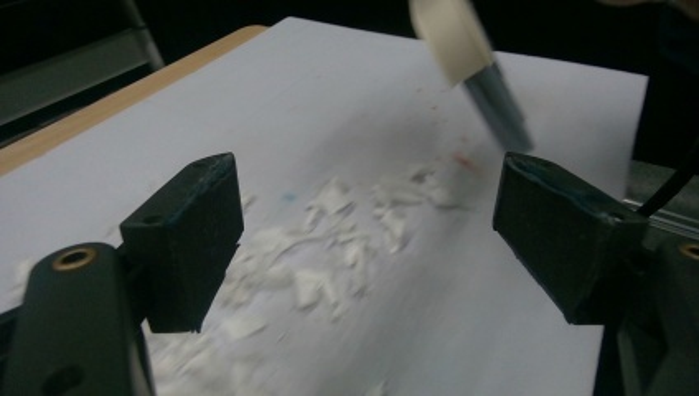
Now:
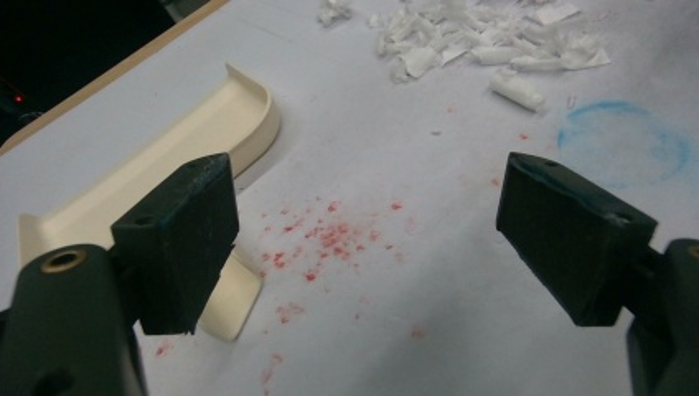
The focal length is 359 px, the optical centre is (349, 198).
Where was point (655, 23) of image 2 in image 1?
[311, 354]
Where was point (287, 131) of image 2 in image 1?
out of view
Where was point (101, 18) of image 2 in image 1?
out of view
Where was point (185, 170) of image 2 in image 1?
on the gripper
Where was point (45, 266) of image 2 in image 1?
on the gripper
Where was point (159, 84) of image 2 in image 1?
out of view
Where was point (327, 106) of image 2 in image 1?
out of view
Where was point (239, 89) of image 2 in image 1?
out of view
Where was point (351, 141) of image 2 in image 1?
out of view
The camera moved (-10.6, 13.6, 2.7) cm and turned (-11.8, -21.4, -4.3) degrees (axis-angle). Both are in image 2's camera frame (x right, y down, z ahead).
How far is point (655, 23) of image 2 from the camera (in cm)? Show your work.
Same point in image 1: (311, 354)
Lens distortion: small
With the camera's turn undone = (311, 354) rotated by (11.8, 21.4, 4.3) degrees = (437, 276)
Parallax in y = 276 - 23 = 253 px
Pixels from centre = 276 - 198 = 78 px
Depth = (focal length * move down - pixels from centre * move ahead) / parallax = (359 * 13.6 - 78 * 2.7) / 253 = (4882.4 - 210.6) / 253 = 4671.8 / 253 = 18.5 cm
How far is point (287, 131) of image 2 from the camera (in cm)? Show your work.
Same point in image 1: out of view, so can't triangulate
Depth by eye ≈ 22.7 cm
